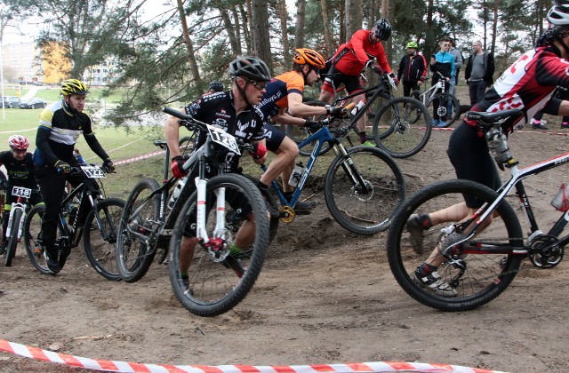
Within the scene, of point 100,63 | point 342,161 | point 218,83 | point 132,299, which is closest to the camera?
point 132,299

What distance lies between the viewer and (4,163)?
813 cm

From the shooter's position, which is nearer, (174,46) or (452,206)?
(452,206)

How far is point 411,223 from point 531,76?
1423 millimetres

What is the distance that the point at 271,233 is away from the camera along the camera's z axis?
5.27 m

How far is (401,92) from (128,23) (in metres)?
11.7

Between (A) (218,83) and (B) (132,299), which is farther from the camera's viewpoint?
(A) (218,83)

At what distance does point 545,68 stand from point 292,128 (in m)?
6.12

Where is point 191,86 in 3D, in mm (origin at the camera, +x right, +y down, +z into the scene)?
(-2980, -3209, 15422)

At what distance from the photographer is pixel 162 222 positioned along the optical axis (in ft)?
15.7

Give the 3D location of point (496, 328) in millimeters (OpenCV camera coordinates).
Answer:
(1480, 990, 3355)

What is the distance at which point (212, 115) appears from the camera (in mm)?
4441

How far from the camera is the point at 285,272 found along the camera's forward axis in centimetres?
587

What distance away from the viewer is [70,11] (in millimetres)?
14695

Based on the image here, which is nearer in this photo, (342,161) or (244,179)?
(244,179)

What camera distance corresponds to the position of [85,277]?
6496 mm

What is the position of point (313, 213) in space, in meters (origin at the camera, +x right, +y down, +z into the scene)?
(0.45, 0.42, 7.41)

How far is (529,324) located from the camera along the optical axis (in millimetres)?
3357

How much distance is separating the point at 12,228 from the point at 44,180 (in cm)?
177

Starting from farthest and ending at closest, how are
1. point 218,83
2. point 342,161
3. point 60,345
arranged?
point 218,83 → point 342,161 → point 60,345

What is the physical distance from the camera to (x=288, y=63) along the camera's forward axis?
54.5 feet

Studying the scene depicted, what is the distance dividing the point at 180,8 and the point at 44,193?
33.2 ft

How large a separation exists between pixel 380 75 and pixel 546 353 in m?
5.82
